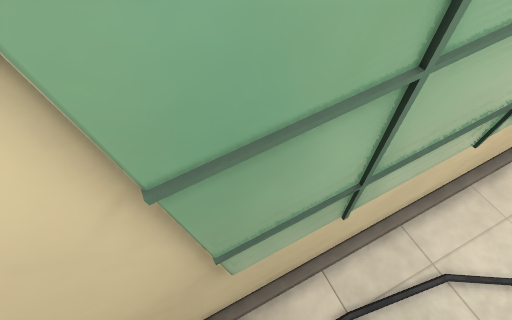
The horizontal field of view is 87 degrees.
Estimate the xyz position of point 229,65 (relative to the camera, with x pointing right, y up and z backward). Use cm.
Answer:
(-1.4, 5.0, -14.0)

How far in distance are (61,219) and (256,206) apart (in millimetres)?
177

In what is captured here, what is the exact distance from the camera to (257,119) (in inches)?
7.27

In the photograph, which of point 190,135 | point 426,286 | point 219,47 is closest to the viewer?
point 219,47

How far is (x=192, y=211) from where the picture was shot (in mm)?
242

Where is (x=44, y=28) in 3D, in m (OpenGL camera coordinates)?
(-0.074, 0.046, -0.094)

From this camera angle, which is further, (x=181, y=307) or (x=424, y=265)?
(x=424, y=265)

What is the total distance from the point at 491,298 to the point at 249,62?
1163 millimetres

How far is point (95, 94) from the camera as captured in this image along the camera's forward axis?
0.393 feet

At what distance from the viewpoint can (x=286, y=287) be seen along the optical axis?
34.50 inches

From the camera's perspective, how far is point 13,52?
0.311 ft

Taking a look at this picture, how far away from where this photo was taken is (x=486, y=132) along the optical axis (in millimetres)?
557

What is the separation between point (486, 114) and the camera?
1.471 feet

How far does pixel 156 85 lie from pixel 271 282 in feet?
2.902

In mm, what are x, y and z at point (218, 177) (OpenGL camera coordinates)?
(-31, -14, -219)

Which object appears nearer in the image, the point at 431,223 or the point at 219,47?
the point at 219,47

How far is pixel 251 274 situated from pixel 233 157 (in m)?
0.553

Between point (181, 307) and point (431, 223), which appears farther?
point (431, 223)

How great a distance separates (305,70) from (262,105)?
0.035m

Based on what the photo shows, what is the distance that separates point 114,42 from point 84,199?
0.136 metres

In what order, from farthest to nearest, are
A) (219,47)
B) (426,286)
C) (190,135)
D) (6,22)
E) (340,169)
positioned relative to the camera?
(426,286)
(340,169)
(190,135)
(219,47)
(6,22)

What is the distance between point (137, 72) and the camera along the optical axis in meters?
0.121

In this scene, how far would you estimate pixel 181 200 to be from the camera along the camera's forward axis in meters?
0.220
